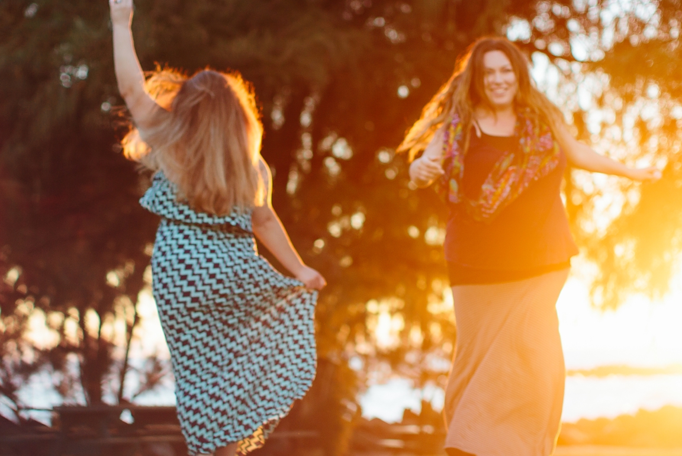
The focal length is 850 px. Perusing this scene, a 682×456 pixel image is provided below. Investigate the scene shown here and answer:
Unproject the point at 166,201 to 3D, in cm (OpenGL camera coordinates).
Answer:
(-73, 11, -353)

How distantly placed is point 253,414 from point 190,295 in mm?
551

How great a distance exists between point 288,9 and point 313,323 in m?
4.13

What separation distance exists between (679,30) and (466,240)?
397cm

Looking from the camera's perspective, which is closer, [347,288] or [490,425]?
[490,425]

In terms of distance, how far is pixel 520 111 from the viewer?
12.7 ft

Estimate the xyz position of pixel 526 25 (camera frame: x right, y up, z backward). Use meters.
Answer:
(1.61, 1.77, -7.73)

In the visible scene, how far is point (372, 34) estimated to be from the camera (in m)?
7.71

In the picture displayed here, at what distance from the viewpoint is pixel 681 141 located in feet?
21.4

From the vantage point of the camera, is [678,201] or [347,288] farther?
[347,288]

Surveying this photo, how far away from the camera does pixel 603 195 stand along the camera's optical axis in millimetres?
7284

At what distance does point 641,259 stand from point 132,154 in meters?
4.37

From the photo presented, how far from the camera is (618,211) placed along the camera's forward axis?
7.12 meters

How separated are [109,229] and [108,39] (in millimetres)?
2135

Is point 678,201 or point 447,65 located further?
point 447,65

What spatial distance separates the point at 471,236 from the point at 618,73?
3473 mm

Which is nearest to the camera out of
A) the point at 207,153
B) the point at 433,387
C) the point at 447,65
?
the point at 207,153

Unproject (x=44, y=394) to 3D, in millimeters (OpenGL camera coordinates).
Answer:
(-3108, -1742, -8669)

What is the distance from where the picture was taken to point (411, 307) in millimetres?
8772

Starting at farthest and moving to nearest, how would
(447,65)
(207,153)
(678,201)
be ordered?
(447,65)
(678,201)
(207,153)

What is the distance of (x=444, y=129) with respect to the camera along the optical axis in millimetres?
3854

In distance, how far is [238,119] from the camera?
11.7 feet

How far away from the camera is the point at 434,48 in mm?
7670
